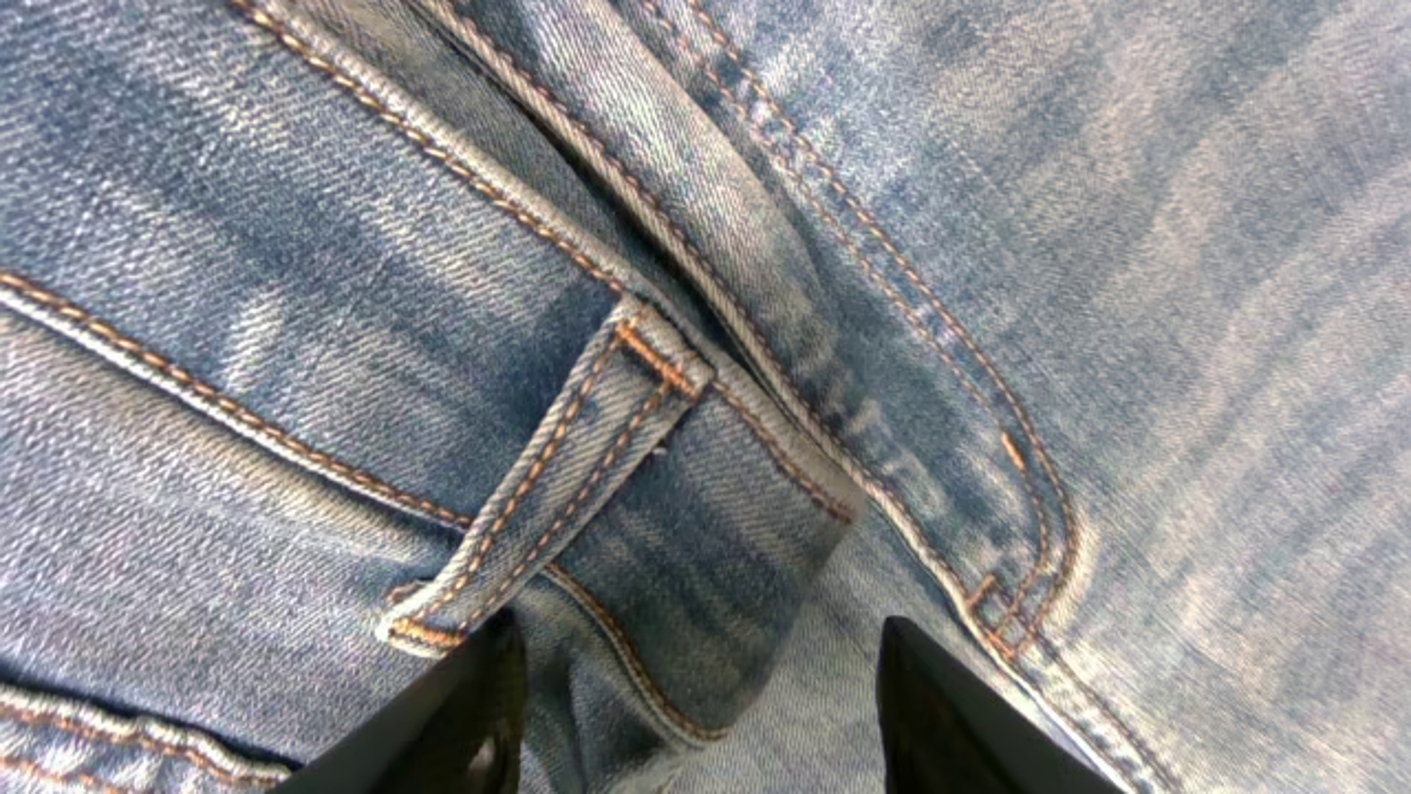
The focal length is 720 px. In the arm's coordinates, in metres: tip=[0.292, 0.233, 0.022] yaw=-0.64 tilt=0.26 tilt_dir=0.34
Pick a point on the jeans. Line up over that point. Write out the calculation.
Jeans: pixel (713, 329)
Going straight down, the gripper lands at: (690, 609)
Error right in the picture ≈ 0.005 m
Error up in the picture ≈ 0.041 m
Picture right, in the arm's axes = (cos(yaw), sin(yaw)) = (cos(-0.64), sin(-0.64)) = (0.802, -0.597)
Picture up, in the arm's axes = (-sin(yaw), cos(yaw)) = (0.597, 0.802)
Move = error right × picture right + error up × picture up = 0.005 × (0.802, -0.597) + 0.041 × (0.597, 0.802) = (0.028, 0.030) m
Goal = tip + move = (0.292, 0.233) + (0.028, 0.030) = (0.320, 0.263) m
Distance to move = √(0.028² + 0.030²) = 0.041 m
Already lined up (within 0.02 m)? 0.041 ≥ 0.02, so no
